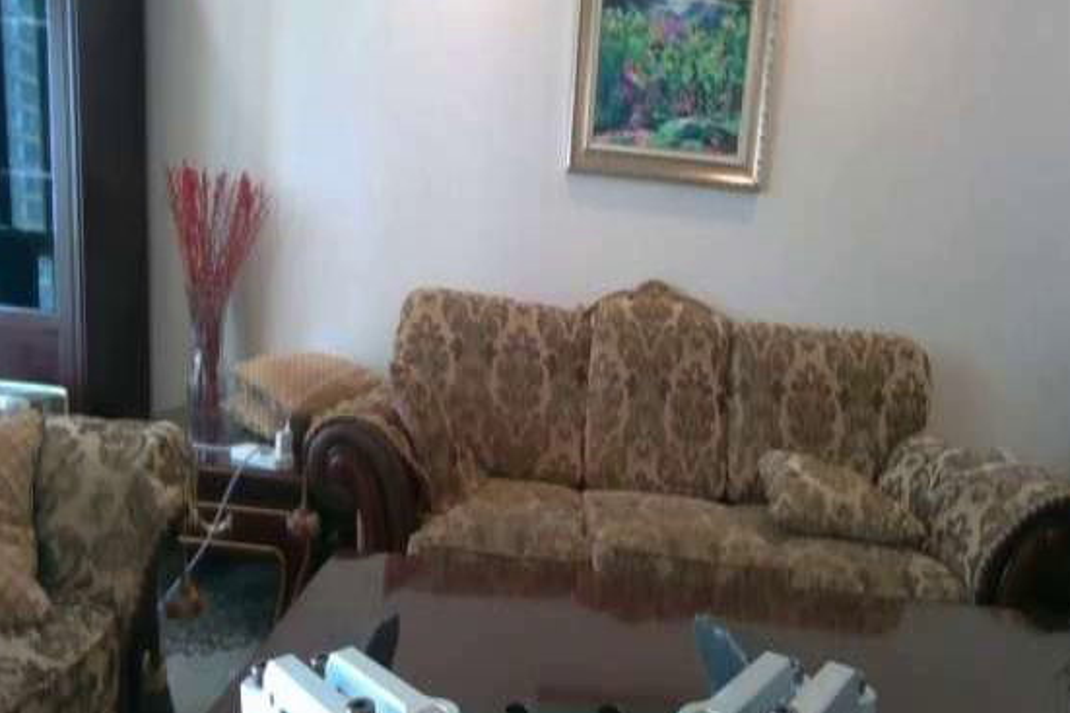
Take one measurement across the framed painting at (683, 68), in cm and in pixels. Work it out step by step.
Physical size ~ 78.4 cm
Edge pixels: (578, 59), (772, 77)
Size in the image = sqrt((772 - 578)**2 + (77 - 59)**2) = 195 px
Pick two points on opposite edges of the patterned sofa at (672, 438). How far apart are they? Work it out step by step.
Physical size ~ 208.7 cm
Edge pixels: (329, 413), (1022, 465)
Size in the image = sqrt((1022 - 329)**2 + (465 - 413)**2) = 695 px
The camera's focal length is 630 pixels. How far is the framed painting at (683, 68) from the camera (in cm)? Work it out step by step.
Distance from the camera = focal length * physical size / size in the image = 630 * 78.4 / 195 = 253.3 cm
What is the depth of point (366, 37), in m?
2.624
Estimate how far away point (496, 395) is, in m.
2.394
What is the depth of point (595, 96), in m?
2.582
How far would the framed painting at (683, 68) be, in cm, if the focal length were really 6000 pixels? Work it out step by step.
Distance from the camera = focal length * physical size / size in the image = 6000 * 78.4 / 195 = 2412.3 cm
